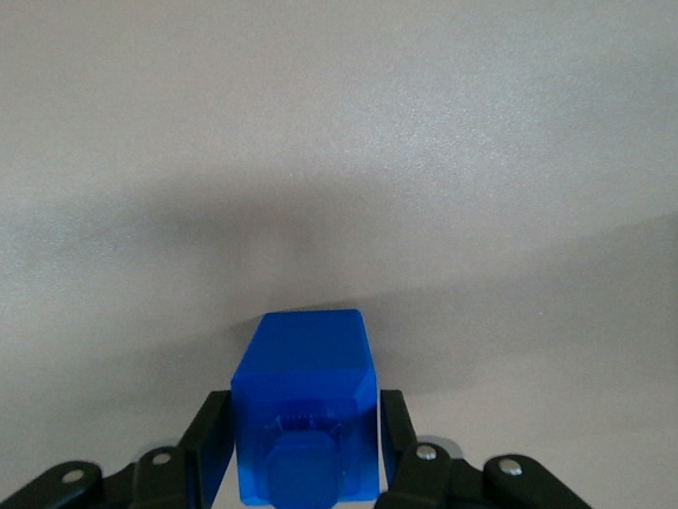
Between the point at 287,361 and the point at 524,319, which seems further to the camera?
the point at 524,319

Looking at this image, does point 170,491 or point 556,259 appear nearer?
point 170,491

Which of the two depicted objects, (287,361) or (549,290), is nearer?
(287,361)

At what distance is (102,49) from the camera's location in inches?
7.66

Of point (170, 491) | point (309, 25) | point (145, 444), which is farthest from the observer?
point (145, 444)

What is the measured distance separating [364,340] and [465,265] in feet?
0.217

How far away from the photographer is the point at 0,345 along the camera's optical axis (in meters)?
0.214

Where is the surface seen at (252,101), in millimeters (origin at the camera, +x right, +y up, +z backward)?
(-38, 67, -198)

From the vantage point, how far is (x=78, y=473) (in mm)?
103

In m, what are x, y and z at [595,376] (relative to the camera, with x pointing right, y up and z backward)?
(0.122, -0.058, -0.215)

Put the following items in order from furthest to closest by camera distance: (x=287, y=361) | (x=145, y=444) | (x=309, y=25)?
(x=145, y=444)
(x=309, y=25)
(x=287, y=361)

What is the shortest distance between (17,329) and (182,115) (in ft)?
0.423

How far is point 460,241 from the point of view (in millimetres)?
206

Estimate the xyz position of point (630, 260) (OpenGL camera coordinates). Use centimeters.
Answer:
(13.4, -0.3, -20.7)

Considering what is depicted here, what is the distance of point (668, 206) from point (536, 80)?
0.083 m

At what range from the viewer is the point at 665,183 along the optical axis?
0.202 m

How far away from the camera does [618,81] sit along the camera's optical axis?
0.196 meters

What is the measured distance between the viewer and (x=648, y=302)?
21.0 cm

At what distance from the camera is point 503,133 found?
0.199 m

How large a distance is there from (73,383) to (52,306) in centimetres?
3.9

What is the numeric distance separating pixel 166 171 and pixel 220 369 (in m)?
0.096

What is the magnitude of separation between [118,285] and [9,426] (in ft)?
0.298

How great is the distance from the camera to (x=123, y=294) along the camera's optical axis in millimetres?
210
